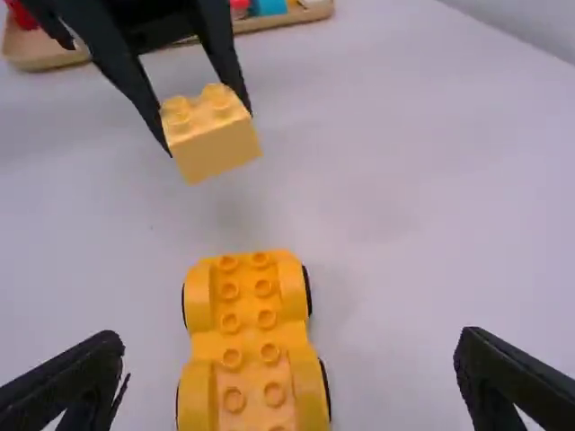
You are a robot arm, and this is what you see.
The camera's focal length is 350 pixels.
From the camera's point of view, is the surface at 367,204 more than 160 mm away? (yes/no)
yes

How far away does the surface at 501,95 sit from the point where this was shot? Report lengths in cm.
Close to 32.5 cm.

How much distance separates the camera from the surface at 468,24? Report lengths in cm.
Its depth is about 43.0 cm.

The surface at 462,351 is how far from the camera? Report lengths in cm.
I'd estimate 9.2 cm.

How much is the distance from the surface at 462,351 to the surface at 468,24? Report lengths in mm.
Close to 470 mm.

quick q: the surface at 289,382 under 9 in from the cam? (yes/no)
yes

